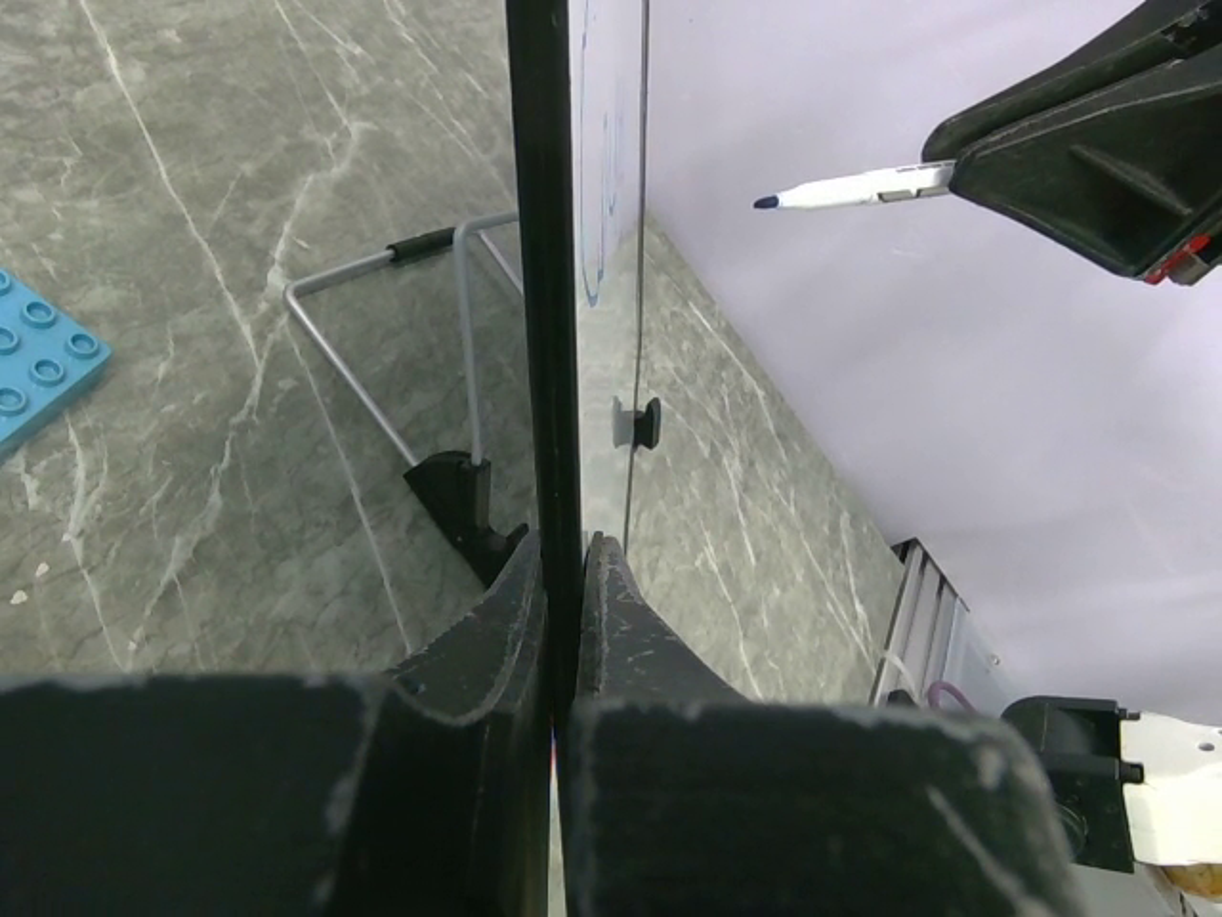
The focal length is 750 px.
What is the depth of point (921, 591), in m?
0.673
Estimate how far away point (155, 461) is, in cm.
27.9
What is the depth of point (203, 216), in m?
0.338
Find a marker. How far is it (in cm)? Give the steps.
Pixel: (884, 186)
Endpoints: (754, 203), (951, 177)
Apparent span = √((951 − 754)² + (203 − 177)²) = 199 px
Actual span ≈ 5.9 cm
Distance from the camera = focal length × actual span ÷ apparent span = 750 × 5.9 ÷ 199 = 22.2 cm
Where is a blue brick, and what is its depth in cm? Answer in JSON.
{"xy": [52, 362], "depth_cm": 24.8}
